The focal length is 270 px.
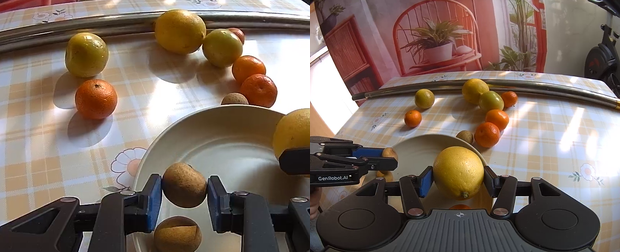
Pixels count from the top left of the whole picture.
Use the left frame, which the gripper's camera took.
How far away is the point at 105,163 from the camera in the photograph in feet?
0.704

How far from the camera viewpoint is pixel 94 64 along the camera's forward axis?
26.1 centimetres

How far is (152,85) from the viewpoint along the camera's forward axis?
0.283 m

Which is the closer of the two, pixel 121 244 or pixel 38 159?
pixel 121 244

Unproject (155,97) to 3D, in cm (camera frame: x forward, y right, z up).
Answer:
(27.2, 0.1, 2.9)

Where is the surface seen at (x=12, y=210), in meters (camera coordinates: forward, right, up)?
(0.176, -0.108, -0.063)

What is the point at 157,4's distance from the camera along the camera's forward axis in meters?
0.433

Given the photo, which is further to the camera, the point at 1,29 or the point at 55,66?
the point at 1,29

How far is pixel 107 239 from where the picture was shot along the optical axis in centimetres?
7.3

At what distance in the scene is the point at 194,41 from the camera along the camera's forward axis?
0.299 meters

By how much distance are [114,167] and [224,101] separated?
4.72 inches

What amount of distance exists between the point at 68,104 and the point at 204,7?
1.047 feet

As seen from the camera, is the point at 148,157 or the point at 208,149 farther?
the point at 208,149

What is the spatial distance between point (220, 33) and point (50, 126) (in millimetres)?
209

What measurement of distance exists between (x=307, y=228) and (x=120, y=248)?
55 millimetres

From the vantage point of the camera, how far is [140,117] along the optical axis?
25.1 centimetres

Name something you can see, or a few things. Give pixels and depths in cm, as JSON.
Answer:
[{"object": "small brown fruit", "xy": [184, 185], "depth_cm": 14.1}, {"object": "metal pole", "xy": [6, 38], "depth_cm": 28.4}, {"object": "cream plate", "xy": [224, 133], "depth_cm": 23.2}, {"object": "yellow citrus", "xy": [180, 31], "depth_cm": 29.3}]

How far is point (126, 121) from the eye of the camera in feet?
0.810
